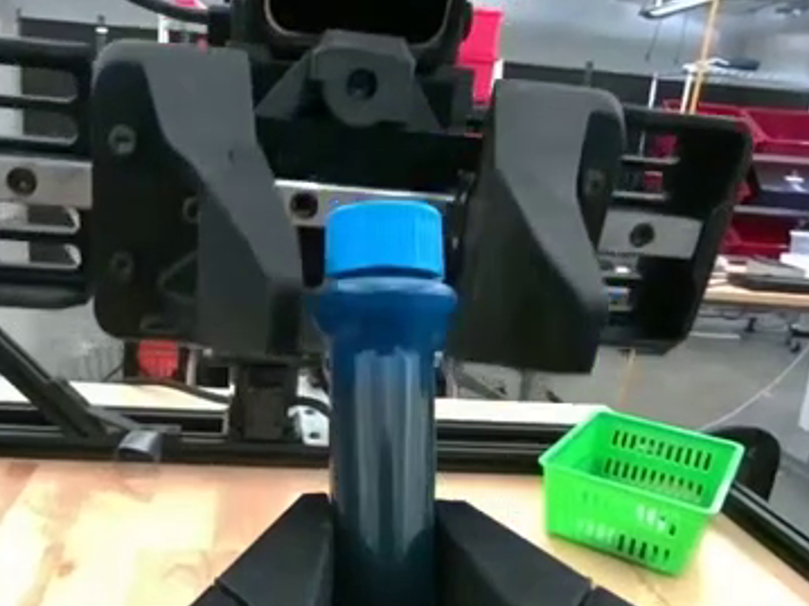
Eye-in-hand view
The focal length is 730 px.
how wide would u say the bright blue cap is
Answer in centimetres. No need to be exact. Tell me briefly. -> Something like 1 cm.
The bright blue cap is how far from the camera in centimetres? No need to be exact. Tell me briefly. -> Maybe 10 cm.
